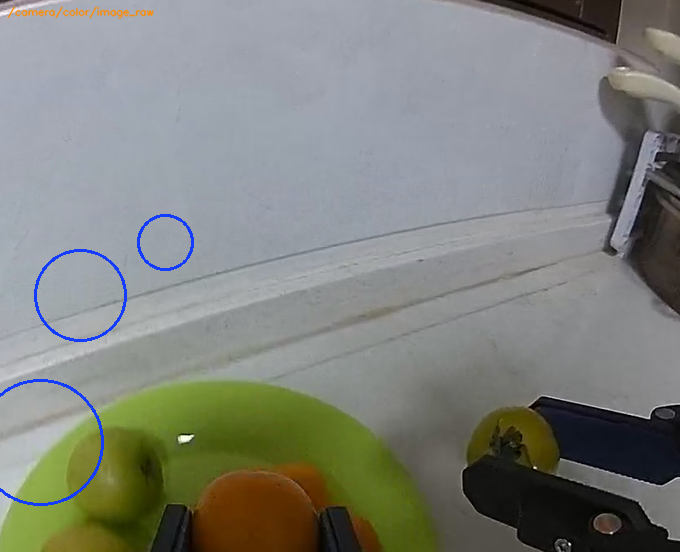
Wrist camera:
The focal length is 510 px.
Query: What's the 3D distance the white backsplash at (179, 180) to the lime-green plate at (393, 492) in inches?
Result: ~8.2 inches
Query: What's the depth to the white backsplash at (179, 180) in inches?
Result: Looks like 10.9 inches.
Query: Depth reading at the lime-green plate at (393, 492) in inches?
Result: I'd estimate 9.7 inches.
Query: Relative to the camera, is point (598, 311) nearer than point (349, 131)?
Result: no
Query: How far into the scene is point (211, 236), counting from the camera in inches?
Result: About 12.2 inches from the camera.
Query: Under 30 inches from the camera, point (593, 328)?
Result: yes
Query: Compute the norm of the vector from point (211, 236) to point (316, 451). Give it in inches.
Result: They're about 5.7 inches apart.
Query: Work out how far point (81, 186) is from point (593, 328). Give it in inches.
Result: It comes to 17.0 inches.
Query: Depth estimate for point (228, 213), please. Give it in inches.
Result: 12.0 inches or so.
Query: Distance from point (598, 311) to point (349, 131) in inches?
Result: Approximately 12.2 inches.
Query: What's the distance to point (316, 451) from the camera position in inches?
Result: 10.6 inches from the camera.
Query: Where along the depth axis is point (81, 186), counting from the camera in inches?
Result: Close to 9.6 inches.
